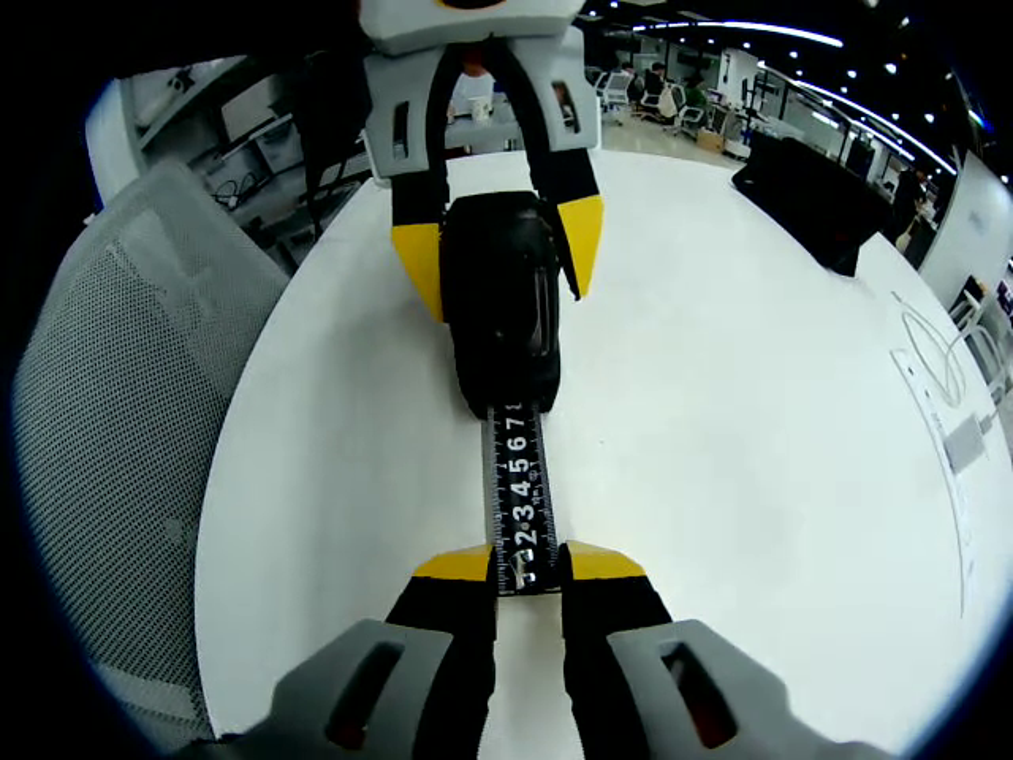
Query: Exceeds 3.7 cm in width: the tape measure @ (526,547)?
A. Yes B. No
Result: B
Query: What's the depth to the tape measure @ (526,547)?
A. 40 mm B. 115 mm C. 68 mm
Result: B
